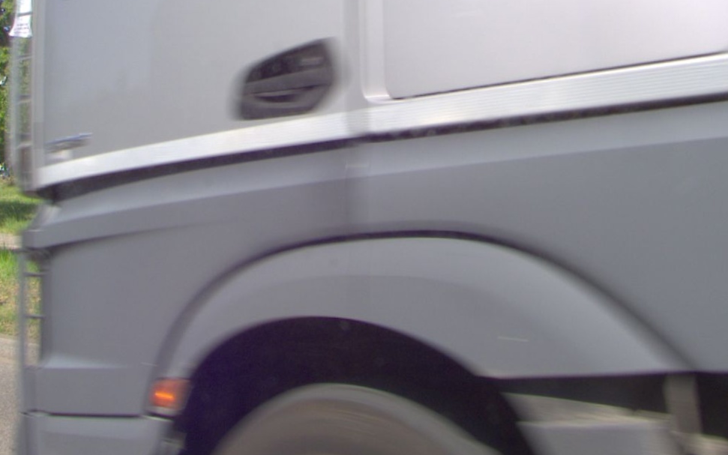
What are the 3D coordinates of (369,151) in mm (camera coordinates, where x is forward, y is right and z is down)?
(1687, 8, -170)

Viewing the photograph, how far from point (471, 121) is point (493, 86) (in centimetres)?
19

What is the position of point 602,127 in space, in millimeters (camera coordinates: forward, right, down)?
(1491, 460, -192)

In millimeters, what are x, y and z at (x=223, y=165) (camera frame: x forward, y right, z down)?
(1836, -359, -152)

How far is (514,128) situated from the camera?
1.58 m

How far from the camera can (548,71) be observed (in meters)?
1.61

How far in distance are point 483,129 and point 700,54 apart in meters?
0.43

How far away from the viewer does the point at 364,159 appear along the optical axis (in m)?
1.60

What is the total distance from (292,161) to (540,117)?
0.59 m

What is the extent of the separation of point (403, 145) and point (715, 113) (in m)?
0.60

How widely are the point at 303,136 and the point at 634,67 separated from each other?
0.75 meters

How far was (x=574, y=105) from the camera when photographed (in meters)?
1.53

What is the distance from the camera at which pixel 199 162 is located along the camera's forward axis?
7.07 ft

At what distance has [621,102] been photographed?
149 cm

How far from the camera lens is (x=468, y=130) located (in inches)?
63.5

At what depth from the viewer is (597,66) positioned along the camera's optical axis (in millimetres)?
1556

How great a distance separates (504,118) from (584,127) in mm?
165

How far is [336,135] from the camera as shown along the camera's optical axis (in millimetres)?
1825
